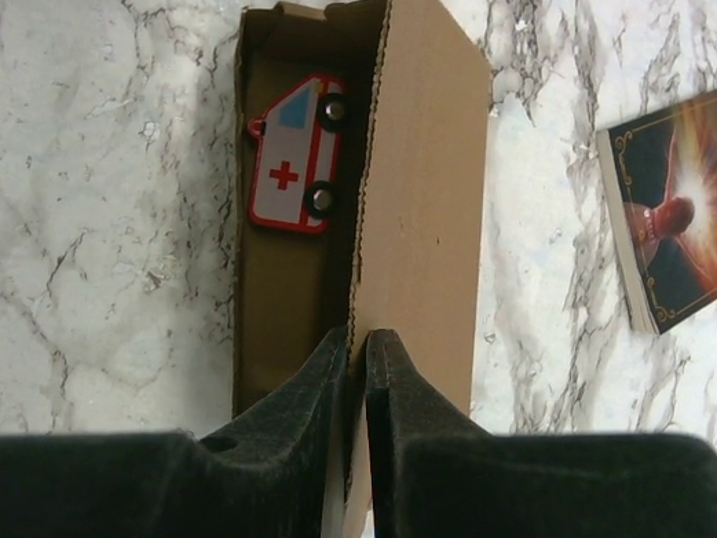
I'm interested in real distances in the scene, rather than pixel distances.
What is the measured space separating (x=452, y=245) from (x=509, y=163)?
0.128 metres

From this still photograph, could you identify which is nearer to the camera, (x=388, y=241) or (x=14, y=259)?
(x=388, y=241)

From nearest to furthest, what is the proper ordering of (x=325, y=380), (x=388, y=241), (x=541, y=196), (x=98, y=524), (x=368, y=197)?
(x=98, y=524)
(x=325, y=380)
(x=368, y=197)
(x=388, y=241)
(x=541, y=196)

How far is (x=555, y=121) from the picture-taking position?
330 millimetres

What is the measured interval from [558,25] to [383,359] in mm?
294

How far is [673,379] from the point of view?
40.6 cm

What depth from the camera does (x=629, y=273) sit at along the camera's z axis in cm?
36.1

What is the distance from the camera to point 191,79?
0.774ft

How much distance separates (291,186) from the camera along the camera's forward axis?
9.46 inches

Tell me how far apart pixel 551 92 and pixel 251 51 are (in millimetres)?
187

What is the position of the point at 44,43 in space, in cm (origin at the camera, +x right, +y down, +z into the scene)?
(-12.0, -8.6, 21.2)

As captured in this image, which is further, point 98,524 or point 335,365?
point 335,365

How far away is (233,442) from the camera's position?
7.4cm

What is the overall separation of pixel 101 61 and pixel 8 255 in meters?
0.084

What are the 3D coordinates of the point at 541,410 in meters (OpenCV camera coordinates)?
(0.119, 0.092, 0.344)

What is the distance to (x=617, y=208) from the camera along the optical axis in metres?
0.351

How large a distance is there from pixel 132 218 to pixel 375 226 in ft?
0.449

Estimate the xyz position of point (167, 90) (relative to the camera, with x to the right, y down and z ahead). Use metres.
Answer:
(-0.081, -0.076, 0.232)

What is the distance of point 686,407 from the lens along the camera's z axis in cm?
41.7

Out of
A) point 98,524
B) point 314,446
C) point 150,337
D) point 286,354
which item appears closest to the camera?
point 98,524

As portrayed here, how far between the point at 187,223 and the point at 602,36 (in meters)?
0.286

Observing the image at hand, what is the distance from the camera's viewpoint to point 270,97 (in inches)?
9.71

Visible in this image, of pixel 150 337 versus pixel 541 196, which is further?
pixel 541 196
